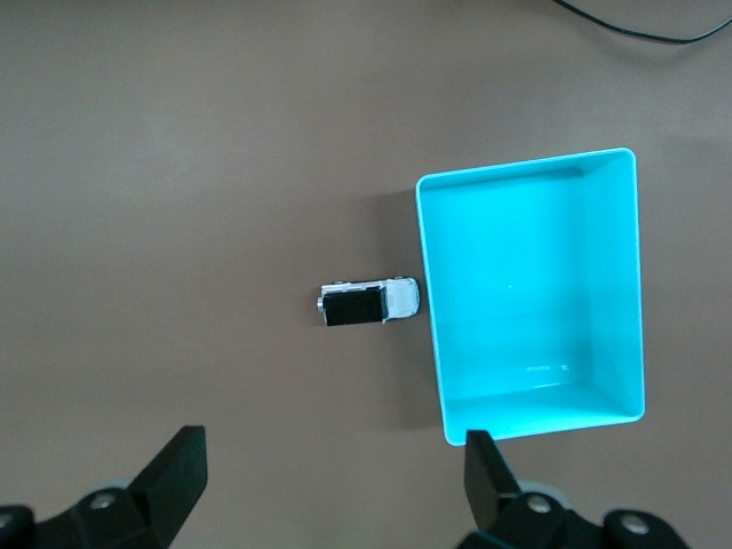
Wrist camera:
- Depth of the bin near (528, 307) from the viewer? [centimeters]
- From the lens, the bin near (528, 307) is about 61.0 cm away.
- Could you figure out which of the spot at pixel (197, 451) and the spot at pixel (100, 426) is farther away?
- Out of the spot at pixel (197, 451) and the spot at pixel (100, 426), the one further from the camera is the spot at pixel (100, 426).
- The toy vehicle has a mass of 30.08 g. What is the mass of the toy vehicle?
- 30.08 g
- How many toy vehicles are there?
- There is one toy vehicle.
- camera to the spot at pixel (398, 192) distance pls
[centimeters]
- The scene depth at the spot at pixel (398, 192) is 58.5 cm.
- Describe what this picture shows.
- A small white and black toy vehicle sits next to an empty bright blue bin on a plain grey-brown surface, with two black gripper fingers at the bottom and a dark cable at the top right.
